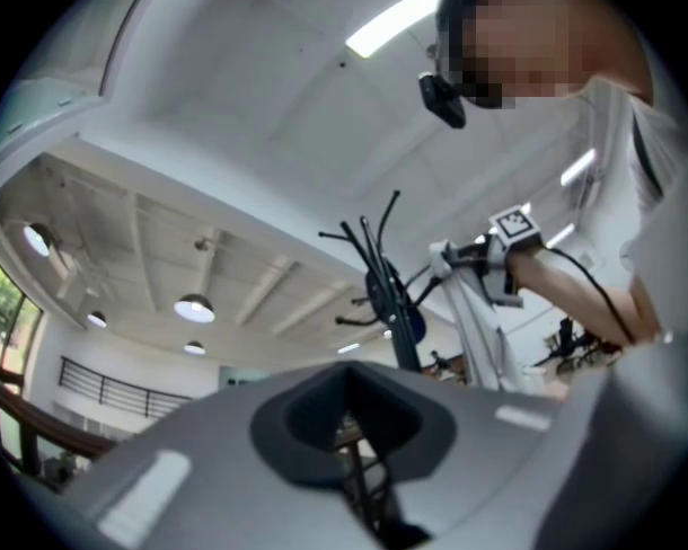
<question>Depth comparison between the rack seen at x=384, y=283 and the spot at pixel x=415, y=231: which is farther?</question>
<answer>spot at pixel x=415, y=231</answer>
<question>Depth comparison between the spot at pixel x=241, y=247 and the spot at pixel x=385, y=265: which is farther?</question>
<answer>spot at pixel x=241, y=247</answer>
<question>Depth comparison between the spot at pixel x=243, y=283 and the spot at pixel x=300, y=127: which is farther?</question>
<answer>spot at pixel x=243, y=283</answer>
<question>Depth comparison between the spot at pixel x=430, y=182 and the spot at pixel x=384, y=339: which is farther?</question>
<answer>spot at pixel x=384, y=339</answer>
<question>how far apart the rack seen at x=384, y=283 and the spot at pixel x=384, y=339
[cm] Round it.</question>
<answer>642</answer>
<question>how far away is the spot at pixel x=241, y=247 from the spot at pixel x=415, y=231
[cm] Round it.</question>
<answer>339</answer>
